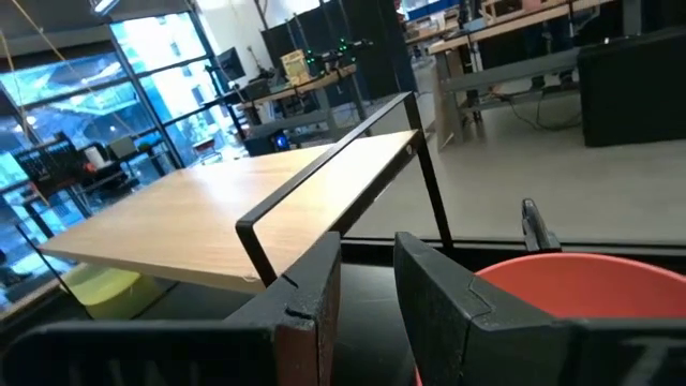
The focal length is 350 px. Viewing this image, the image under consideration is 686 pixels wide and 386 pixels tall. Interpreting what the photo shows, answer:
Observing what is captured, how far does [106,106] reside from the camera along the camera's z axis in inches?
142.52

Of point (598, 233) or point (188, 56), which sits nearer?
point (598, 233)

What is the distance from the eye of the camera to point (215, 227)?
23.0 centimetres

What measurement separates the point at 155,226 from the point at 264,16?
322.7 cm

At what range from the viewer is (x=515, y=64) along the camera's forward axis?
2451 millimetres

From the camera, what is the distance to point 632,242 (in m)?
0.281

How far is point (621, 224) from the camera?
4.780 ft

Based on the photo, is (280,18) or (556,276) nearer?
(556,276)

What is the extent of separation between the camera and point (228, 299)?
1.347 ft

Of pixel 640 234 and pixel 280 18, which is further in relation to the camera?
pixel 280 18

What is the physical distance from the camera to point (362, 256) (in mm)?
427

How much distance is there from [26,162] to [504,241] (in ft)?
13.820

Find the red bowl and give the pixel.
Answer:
(580, 311)

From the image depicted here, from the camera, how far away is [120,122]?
12.169 ft

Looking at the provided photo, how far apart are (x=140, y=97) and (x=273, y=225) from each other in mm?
4190

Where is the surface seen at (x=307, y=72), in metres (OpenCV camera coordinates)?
(-0.241, -0.845, 2.452)

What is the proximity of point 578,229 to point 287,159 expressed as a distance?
1.615 meters

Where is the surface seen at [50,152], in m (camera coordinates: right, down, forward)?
(-2.746, -0.381, 3.274)
